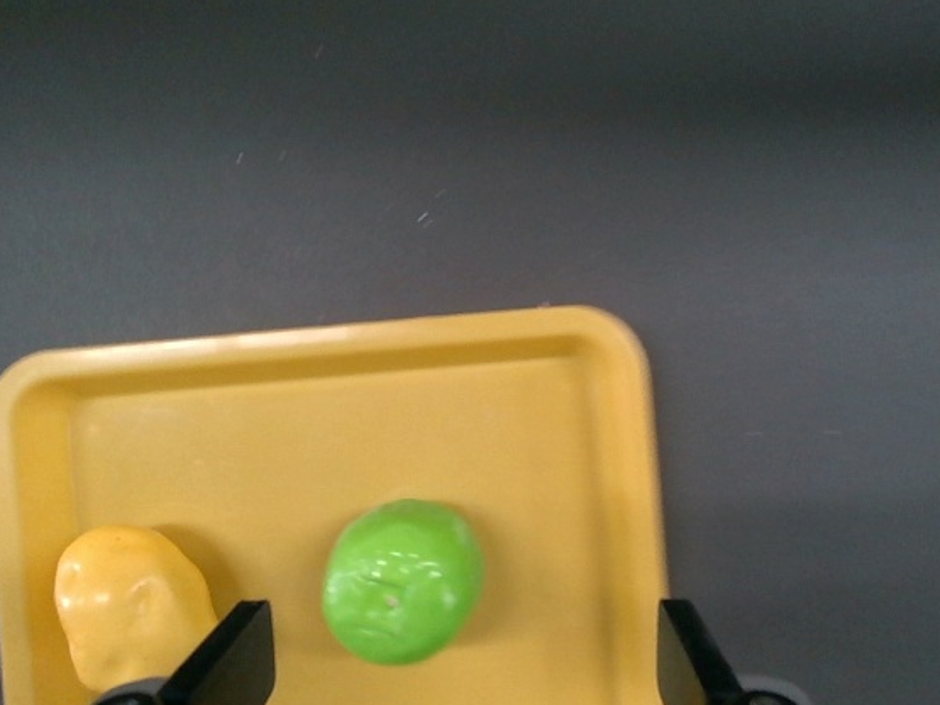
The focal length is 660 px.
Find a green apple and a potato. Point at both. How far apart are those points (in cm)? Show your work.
Green apple: pixel (405, 582), depth ≈ 28.1 cm
Potato: pixel (127, 602), depth ≈ 29.5 cm
Offset across the image ≈ 12.9 cm
Depth offset = 29.5 - 28.1 = 1.4 cm
Total distance = √(offset across the image² + depth offset²) = √(12.9² + 1.4²) = 13.0 cm
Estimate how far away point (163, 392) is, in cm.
34.7
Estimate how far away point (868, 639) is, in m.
0.36
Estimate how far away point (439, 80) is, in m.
0.35
